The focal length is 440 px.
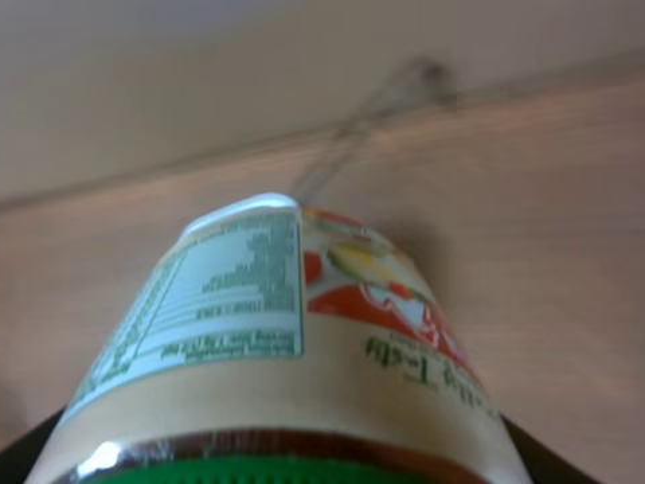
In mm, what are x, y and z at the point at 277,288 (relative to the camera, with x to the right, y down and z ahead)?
(-7, 7, 70)

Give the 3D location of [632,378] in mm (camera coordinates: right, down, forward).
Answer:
(155, 69, 234)

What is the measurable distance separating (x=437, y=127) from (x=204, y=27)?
0.545ft

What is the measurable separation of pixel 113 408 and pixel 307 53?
227 mm

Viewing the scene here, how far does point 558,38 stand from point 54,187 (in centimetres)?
46.5

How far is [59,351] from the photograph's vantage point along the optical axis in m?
0.399

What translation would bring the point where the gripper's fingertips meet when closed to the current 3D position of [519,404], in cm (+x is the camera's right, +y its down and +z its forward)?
(11.7, 5.4, 15.5)

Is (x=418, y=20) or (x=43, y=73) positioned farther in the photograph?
(x=43, y=73)

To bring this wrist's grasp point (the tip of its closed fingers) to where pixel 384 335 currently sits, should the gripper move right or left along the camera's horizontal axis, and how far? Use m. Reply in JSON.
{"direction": "right", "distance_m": 0.019}

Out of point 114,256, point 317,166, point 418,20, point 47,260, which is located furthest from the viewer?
point 47,260

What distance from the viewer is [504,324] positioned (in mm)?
261

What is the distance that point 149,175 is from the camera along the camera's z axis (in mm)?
405

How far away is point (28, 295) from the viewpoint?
0.438 meters

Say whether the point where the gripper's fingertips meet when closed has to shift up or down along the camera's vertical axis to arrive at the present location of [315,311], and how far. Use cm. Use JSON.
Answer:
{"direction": "up", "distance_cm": 2.4}

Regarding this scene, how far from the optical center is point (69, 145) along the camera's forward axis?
0.348 m

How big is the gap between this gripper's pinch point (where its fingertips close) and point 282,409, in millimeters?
46

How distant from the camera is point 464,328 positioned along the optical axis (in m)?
0.269

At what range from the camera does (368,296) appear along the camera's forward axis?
7.3 centimetres

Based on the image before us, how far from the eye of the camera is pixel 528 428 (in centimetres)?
24.5

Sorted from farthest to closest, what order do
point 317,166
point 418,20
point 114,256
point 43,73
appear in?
point 114,256 > point 317,166 > point 43,73 > point 418,20

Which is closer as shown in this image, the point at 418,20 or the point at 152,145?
the point at 418,20

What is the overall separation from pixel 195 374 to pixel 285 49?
220 millimetres

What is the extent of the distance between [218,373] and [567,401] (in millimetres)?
243

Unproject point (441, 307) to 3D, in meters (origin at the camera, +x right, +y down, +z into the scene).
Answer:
(0.072, 0.040, 0.277)

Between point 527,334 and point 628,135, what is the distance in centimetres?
12.5

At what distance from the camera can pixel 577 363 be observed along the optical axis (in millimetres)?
244
